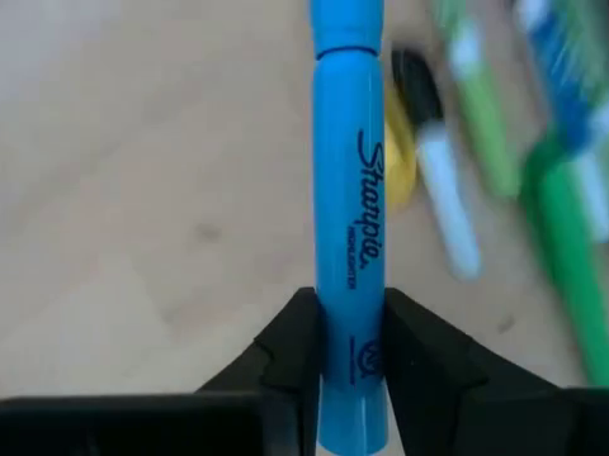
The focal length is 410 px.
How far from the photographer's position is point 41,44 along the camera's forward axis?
0.179 metres

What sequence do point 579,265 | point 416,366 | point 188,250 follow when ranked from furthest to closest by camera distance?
point 188,250
point 579,265
point 416,366

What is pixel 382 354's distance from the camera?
9.2 centimetres

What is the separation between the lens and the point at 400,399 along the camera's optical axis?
84mm

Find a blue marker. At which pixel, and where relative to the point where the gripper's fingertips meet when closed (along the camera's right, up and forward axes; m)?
(349, 190), offset (-0.001, 0.028, -0.023)

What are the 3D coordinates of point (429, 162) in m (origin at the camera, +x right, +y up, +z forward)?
(0.043, 0.023, 0.142)

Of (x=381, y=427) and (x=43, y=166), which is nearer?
(x=381, y=427)

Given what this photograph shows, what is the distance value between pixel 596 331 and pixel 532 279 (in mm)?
25

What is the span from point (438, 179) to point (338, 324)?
0.251 ft

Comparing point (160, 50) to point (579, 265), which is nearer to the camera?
point (579, 265)

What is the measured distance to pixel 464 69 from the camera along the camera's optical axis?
140mm

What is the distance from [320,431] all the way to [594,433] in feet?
0.222

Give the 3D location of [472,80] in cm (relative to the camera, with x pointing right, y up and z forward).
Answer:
(5.7, 5.0, 13.8)

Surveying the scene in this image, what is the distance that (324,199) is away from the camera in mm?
89

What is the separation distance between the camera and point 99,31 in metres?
0.173

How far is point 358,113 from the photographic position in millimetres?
86

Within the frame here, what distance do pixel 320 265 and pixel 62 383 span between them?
146mm

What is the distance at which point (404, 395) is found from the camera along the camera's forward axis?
81mm
